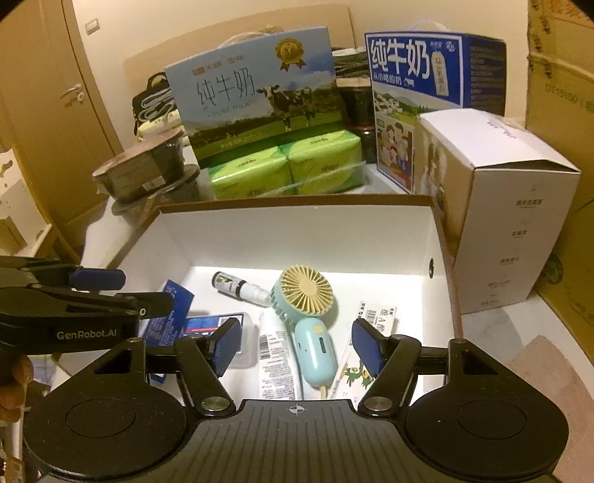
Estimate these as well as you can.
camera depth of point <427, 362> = 3.1 in
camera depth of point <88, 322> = 4.1 in
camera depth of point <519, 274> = 8.8 in
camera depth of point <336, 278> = 13.6 in
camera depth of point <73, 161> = 49.1 in
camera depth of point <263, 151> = 18.0 in
